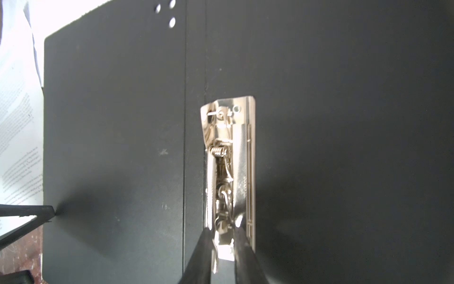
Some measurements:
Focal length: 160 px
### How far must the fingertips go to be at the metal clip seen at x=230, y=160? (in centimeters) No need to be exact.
Roughly 4cm.

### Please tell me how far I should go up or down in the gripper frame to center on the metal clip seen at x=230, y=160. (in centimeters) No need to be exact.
Up: 3cm.

